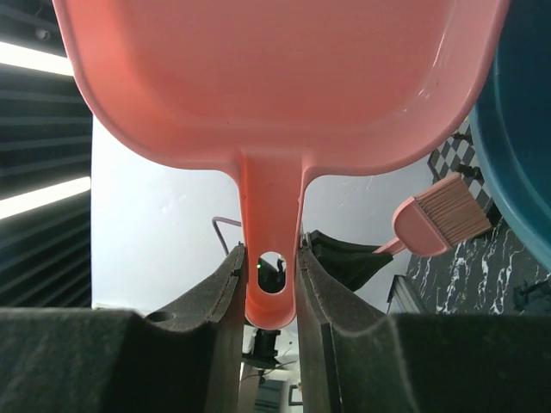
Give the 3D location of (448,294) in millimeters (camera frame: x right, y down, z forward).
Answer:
(349, 172, 679)

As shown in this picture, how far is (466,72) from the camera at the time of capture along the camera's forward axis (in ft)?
0.36

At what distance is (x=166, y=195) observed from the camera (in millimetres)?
1008

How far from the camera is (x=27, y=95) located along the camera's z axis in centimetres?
159.7

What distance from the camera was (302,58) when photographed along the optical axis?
129 mm

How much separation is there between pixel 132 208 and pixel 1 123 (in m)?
0.96

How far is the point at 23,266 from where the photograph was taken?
177.9cm

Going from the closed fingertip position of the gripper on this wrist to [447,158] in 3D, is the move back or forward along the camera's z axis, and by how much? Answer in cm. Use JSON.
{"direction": "forward", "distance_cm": 58.5}

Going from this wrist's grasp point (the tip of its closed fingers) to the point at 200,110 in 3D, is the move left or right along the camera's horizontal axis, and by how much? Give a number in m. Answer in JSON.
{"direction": "left", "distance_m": 0.030}

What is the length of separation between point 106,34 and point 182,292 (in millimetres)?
1056

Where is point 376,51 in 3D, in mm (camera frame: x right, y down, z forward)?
(38, -60, 126)

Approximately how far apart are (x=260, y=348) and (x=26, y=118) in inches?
63.93

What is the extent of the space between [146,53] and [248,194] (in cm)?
6.8

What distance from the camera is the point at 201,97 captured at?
13.8 centimetres

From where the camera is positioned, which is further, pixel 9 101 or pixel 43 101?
pixel 43 101

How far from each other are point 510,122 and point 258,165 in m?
0.10

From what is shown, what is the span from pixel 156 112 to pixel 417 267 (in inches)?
33.32

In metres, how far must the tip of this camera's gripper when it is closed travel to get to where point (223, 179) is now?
0.84

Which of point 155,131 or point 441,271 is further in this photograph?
point 441,271

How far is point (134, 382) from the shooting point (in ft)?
0.12

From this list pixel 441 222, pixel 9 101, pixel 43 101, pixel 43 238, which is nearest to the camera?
pixel 441 222

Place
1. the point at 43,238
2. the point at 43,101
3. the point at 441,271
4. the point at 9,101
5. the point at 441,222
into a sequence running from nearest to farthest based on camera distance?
the point at 441,222
the point at 441,271
the point at 9,101
the point at 43,101
the point at 43,238

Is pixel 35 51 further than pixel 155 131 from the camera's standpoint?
Yes

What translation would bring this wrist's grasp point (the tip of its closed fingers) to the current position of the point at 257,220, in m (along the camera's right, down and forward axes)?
(-0.006, -0.015, -0.012)

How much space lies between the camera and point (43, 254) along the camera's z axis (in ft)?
6.30

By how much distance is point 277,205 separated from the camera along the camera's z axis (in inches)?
5.31

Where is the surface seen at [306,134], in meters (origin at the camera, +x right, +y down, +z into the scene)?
(0.012, -0.031, 0.140)
